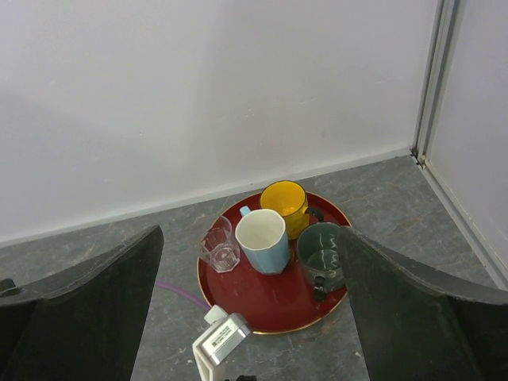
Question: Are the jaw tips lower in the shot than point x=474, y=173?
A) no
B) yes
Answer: B) yes

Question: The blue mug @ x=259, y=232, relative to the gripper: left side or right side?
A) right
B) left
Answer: A) right

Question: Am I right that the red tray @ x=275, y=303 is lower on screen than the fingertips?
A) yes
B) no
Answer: A) yes

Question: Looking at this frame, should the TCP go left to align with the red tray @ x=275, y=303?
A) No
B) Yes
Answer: A) No

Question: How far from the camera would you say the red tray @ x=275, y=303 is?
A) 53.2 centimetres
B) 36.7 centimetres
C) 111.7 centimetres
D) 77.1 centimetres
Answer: A) 53.2 centimetres

